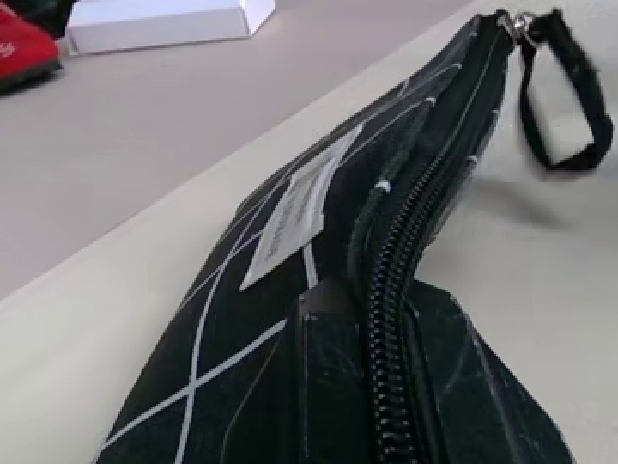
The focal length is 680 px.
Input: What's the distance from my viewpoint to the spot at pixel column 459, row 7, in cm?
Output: 52.8
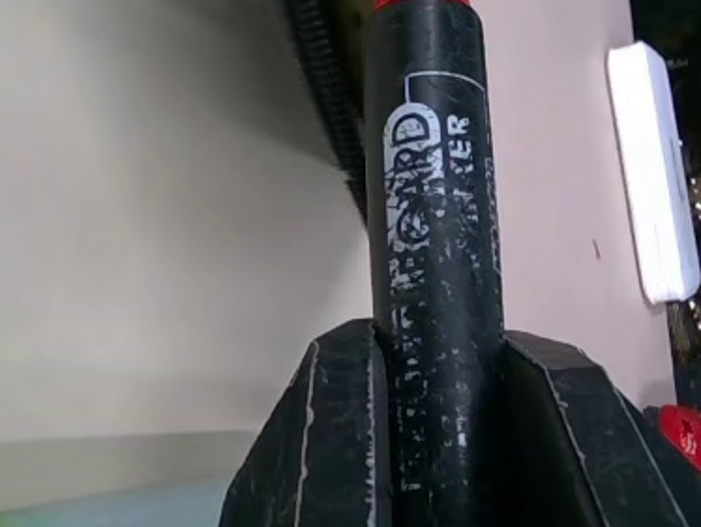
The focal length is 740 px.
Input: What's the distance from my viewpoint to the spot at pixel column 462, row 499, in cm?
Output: 8.0
